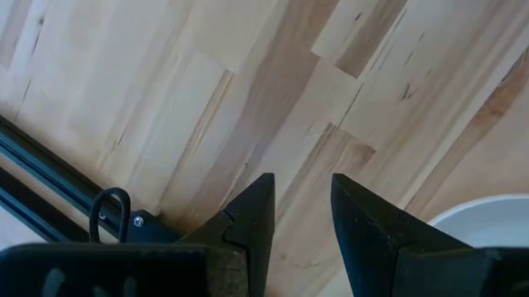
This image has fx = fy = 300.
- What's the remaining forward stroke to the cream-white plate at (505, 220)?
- Approximately 9.2 cm.
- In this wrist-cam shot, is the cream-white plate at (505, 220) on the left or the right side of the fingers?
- Right, I think.
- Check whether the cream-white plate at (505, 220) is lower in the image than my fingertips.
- Yes.
